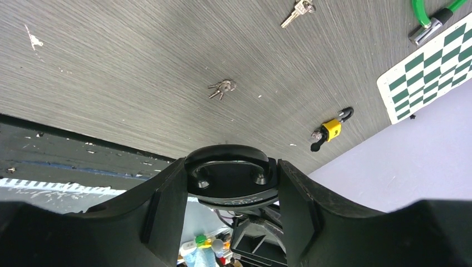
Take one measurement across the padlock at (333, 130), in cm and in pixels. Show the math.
Actual span: about 4.5 cm
Edge pixels: (326, 121), (337, 136)
Apparent span = sqrt((337 - 326)^2 + (136 - 121)^2) = 19 px
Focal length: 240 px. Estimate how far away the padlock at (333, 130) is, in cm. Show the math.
Depth = focal length * actual span / apparent span = 240 * 4.5 / 19 = 56.8 cm
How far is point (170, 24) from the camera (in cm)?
24.1
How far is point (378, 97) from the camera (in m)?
0.546
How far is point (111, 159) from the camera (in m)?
0.374
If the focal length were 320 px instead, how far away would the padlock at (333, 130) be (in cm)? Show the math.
Depth = focal length * actual span / apparent span = 320 * 4.5 / 19 = 75.8 cm
